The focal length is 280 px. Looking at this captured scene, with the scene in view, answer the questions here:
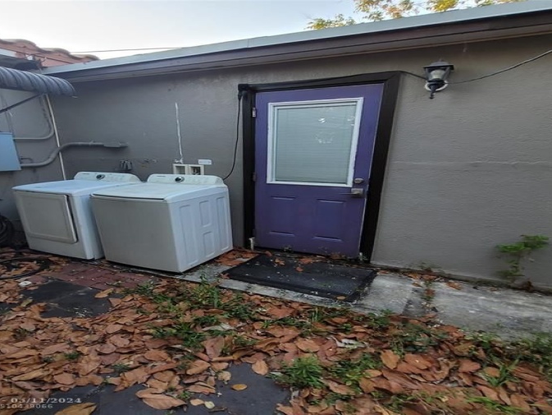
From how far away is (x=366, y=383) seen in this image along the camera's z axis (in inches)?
60.0

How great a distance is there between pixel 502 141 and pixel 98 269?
407 cm

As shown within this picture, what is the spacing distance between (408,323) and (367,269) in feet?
3.38

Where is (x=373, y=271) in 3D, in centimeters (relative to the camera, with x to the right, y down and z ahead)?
(99, 67, 304)

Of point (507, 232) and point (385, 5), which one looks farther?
point (385, 5)

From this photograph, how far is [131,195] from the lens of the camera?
256 cm

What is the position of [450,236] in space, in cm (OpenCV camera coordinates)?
(166, 28, 289)

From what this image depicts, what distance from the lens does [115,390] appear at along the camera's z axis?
4.50 ft

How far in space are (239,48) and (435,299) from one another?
2955mm

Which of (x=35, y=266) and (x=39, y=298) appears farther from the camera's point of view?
(x=35, y=266)

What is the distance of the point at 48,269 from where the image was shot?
276 cm

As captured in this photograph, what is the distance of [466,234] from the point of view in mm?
2841

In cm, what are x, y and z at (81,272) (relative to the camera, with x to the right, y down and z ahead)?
(-210, 69, 275)

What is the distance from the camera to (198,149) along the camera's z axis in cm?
344

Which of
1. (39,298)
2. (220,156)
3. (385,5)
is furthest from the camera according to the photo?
(385,5)

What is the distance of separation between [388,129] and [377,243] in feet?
3.90

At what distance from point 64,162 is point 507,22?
5351 mm

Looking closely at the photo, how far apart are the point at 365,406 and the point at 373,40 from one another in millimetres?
2664

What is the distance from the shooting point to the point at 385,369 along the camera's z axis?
5.37ft

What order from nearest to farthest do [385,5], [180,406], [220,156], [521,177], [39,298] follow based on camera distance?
1. [180,406]
2. [39,298]
3. [521,177]
4. [220,156]
5. [385,5]

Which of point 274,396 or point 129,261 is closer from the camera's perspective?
point 274,396

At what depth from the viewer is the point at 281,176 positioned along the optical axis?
3.30 meters

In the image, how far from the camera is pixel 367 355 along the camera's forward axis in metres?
1.74
